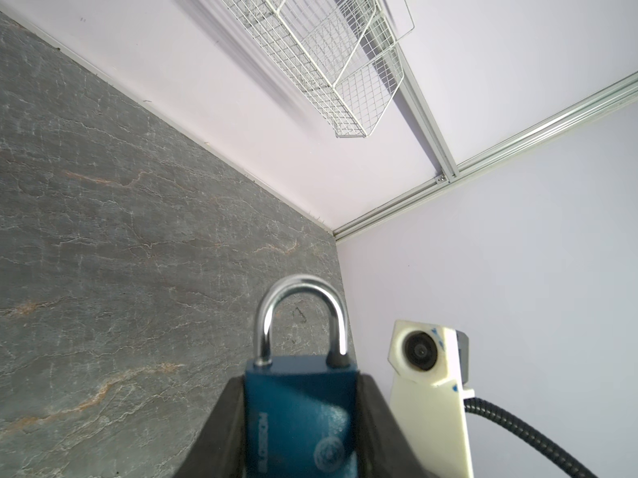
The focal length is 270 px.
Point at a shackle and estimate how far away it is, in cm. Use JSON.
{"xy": [295, 284], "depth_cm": 9.0}
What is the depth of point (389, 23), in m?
0.450
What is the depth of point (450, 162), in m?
0.711
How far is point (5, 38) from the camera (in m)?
0.363
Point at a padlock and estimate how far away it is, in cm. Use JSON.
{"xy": [298, 390], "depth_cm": 8.5}
